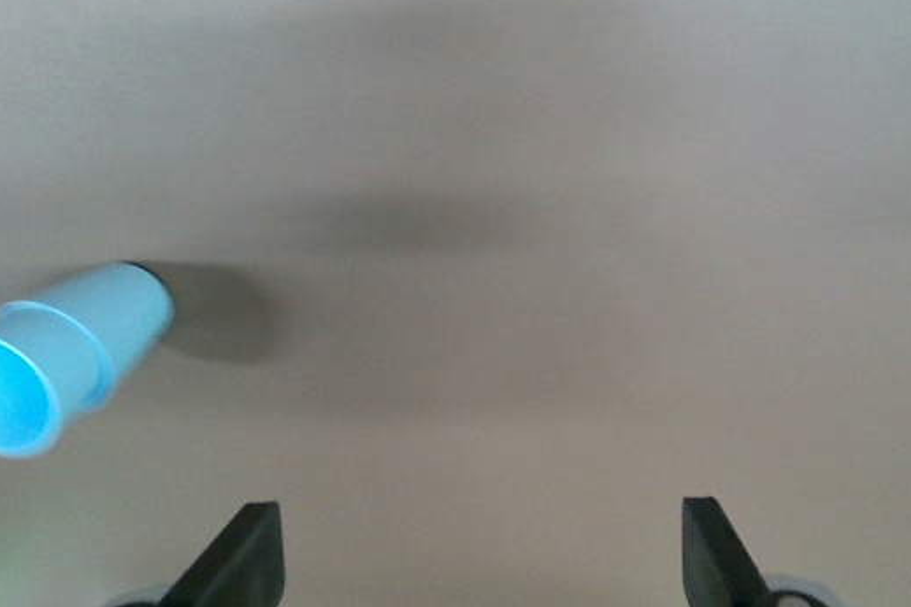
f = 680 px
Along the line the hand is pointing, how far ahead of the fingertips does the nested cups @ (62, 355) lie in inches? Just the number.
8.4
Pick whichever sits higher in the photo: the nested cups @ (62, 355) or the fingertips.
the nested cups @ (62, 355)
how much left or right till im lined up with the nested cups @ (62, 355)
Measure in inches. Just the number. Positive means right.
-9.8
